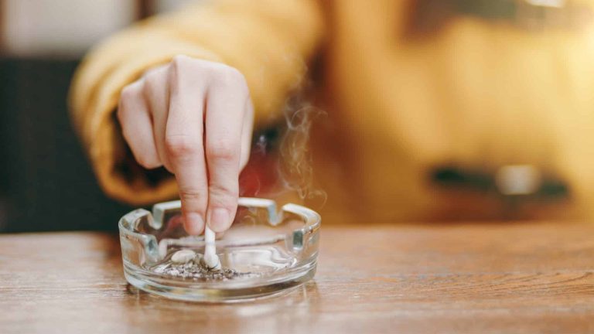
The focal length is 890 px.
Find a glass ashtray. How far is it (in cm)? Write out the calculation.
Location: (238, 251)
Edges: (122, 256), (317, 248)
Apparent span = √((317 − 122)² + (256 − 248)²) = 195 px
Actual span ≈ 10.4 cm
Depth = focal length × actual span / apparent span = 890 × 10.4 / 195 = 47.5 cm
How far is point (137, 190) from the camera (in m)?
0.658
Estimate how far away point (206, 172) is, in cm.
50.0
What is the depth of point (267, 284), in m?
0.455
